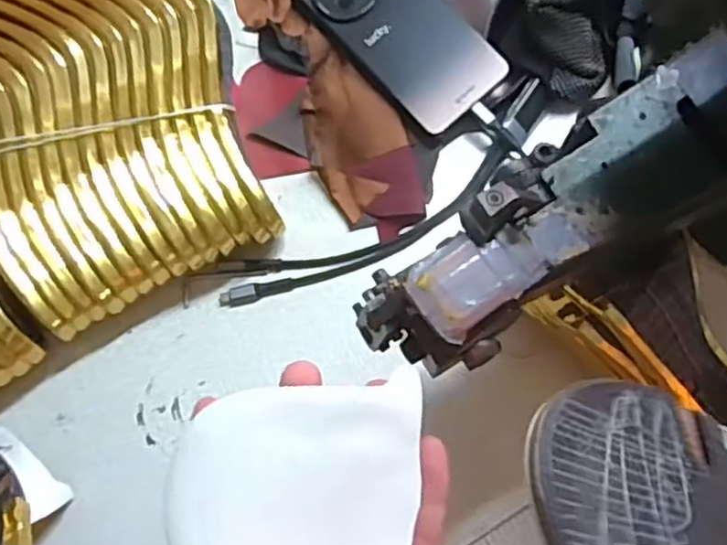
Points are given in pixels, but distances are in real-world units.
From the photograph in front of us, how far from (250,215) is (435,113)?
0.503 ft

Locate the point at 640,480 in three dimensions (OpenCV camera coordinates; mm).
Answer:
(60, 45, 148)

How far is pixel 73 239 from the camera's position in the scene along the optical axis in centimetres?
45.7

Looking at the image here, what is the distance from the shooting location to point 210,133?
0.466m

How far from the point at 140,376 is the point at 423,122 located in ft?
0.866

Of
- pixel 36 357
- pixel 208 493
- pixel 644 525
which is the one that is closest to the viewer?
pixel 644 525

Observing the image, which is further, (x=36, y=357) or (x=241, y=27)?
(x=241, y=27)

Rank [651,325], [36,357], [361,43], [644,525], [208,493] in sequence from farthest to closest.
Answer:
[361,43]
[36,357]
[651,325]
[208,493]
[644,525]

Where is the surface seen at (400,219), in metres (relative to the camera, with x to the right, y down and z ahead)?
(0.028, -0.038, 0.506)

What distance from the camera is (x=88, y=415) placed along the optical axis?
47.7 centimetres

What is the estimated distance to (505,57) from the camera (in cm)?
52.4

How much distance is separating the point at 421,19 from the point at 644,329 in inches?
11.09

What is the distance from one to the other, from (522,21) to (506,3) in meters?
0.019

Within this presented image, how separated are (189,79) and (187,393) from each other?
0.206 metres

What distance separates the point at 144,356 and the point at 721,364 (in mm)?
370

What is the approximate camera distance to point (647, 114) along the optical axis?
0.329 meters

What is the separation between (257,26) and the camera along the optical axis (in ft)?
1.815

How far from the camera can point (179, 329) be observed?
0.492 m

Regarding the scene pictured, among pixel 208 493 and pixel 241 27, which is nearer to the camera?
pixel 208 493

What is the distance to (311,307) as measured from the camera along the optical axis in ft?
1.619

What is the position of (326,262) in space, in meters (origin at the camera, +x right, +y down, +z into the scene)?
(-0.025, -0.006, 0.503)

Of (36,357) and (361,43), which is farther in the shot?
(361,43)

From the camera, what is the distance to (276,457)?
0.891 feet
